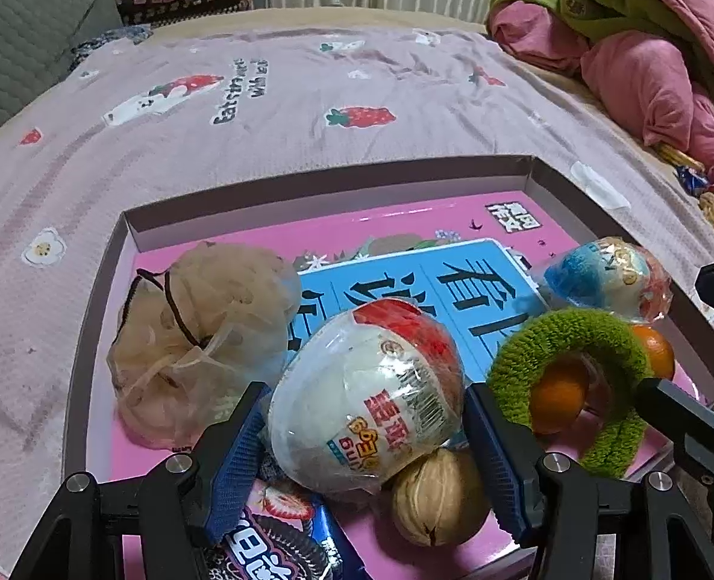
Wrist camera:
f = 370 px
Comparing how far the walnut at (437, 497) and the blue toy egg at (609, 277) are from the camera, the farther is the blue toy egg.
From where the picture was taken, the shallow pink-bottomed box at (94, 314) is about 15 cm away.
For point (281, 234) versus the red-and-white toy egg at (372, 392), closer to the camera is the red-and-white toy egg at (372, 392).
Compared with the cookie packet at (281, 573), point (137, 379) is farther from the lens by 4 cm.
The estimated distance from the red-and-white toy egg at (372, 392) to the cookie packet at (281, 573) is 6 cm.
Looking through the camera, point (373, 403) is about 9 cm away.
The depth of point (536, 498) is 7 cm.
